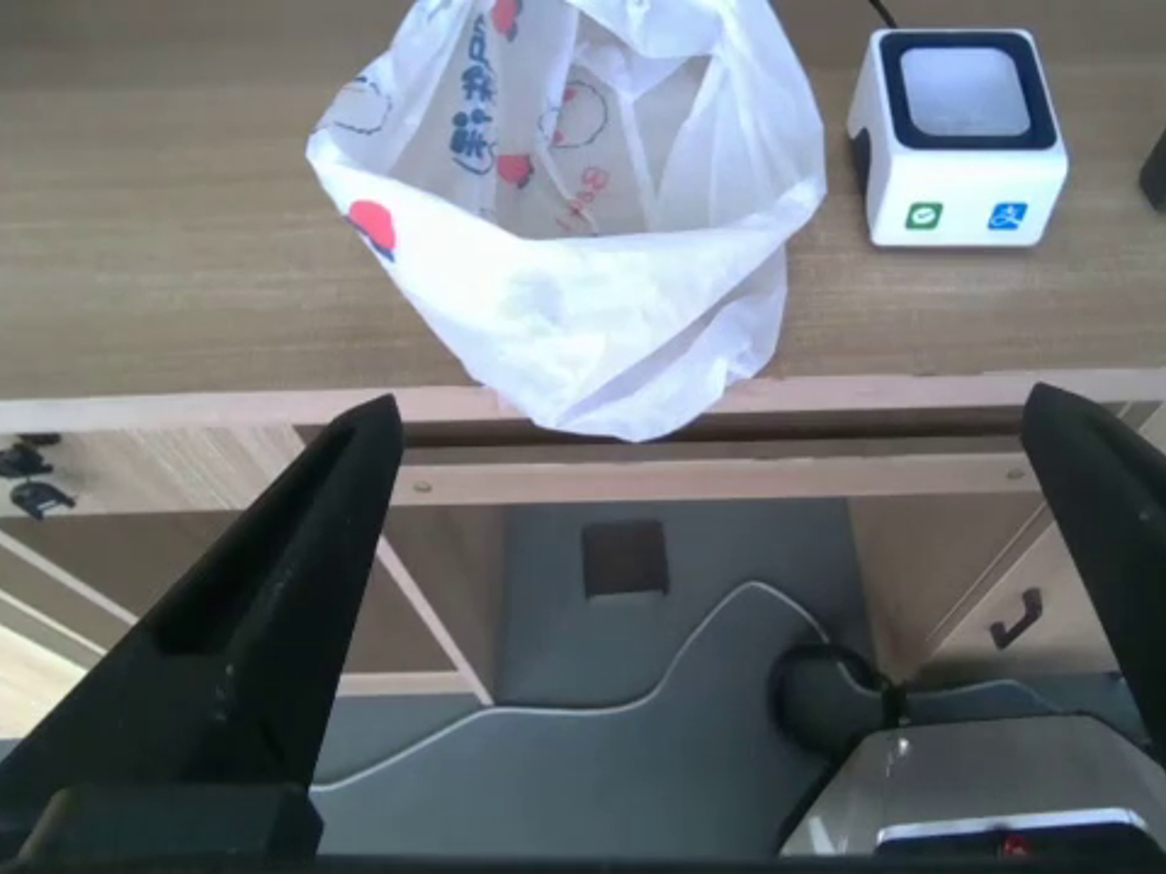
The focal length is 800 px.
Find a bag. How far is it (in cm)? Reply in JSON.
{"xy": [567, 154], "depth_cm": 49.8}
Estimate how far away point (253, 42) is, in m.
0.576
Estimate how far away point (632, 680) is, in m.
1.042
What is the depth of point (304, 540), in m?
0.096
